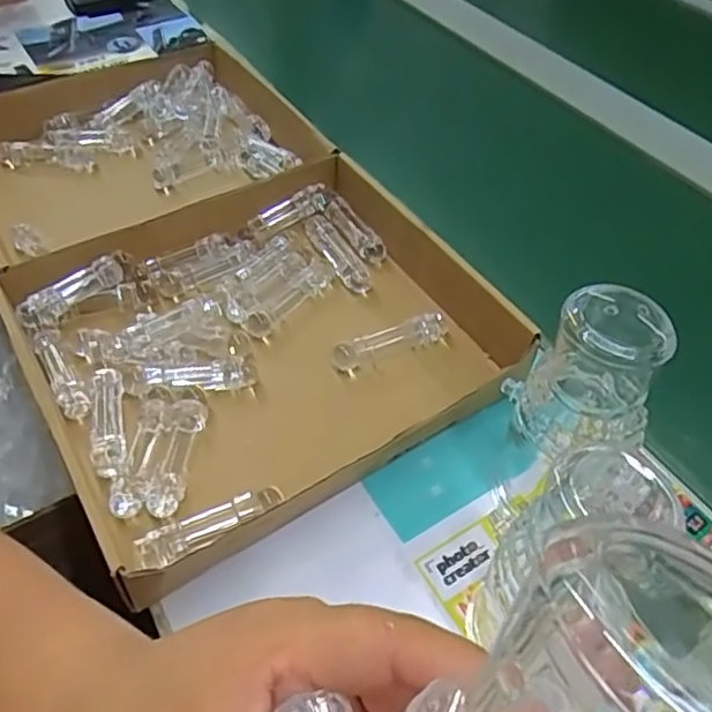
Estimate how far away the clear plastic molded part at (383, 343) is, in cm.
52.4
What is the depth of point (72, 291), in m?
0.514
